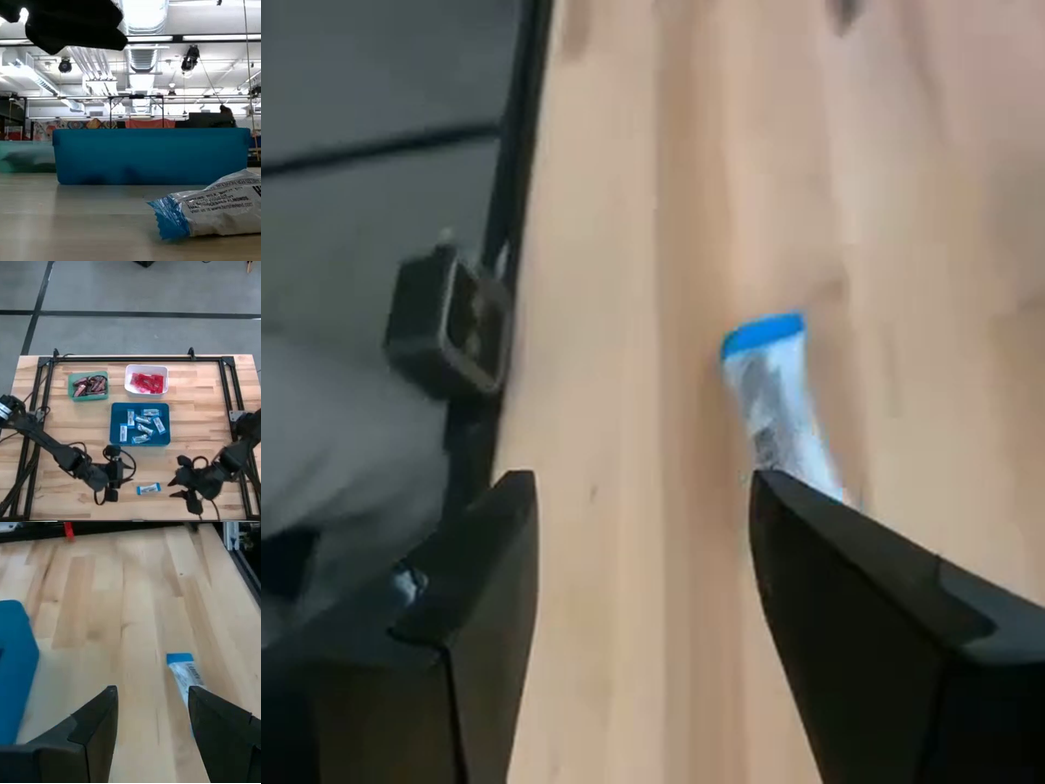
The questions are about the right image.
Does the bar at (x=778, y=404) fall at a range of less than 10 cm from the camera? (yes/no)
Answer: no
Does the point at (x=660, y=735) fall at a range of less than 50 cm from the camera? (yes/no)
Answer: yes
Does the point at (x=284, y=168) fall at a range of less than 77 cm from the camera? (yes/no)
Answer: no
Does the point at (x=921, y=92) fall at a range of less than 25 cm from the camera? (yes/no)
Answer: no
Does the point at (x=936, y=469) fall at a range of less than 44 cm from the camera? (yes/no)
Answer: yes
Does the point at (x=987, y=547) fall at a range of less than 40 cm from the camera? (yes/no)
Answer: yes
